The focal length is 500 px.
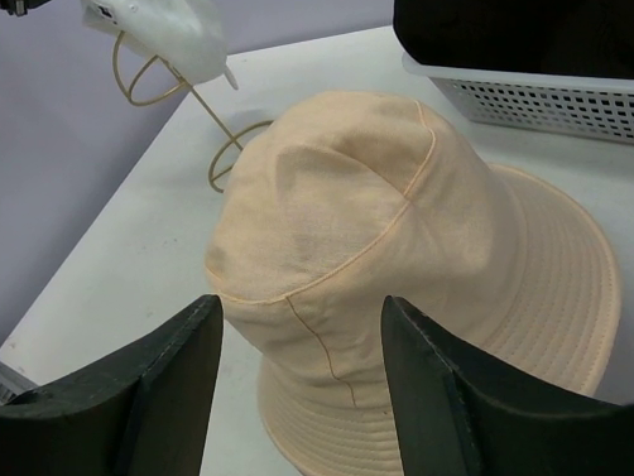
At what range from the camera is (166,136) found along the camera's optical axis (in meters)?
0.930

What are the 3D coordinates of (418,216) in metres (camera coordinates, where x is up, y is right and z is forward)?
(0.010, 0.049, 0.243)

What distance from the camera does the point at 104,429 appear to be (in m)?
0.065

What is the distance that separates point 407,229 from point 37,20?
83.7 centimetres

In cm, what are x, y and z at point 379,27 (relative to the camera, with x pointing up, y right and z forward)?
(34.1, 10.1, 79.9)

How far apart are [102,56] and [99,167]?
20.5 centimetres

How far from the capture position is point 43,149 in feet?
2.725

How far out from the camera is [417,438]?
3.89 inches

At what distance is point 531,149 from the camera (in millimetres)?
515

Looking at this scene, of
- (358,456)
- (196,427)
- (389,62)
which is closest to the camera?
(196,427)

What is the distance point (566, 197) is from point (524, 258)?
92mm

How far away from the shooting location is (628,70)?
0.398 metres

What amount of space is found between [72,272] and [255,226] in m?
0.662

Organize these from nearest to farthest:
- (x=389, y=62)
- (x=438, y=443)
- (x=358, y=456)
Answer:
(x=438, y=443), (x=358, y=456), (x=389, y=62)

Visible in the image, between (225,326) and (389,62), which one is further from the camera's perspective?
(389,62)

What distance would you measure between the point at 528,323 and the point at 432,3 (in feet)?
1.138

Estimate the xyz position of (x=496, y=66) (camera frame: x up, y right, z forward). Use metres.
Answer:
(0.164, 0.172, 0.477)

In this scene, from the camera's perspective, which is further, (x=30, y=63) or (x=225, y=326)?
(x=30, y=63)

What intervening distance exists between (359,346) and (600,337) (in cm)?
13.4

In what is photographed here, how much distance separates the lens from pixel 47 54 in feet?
2.690

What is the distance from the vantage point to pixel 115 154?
0.940 m

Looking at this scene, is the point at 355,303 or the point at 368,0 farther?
the point at 368,0

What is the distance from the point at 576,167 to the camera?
47.7 cm
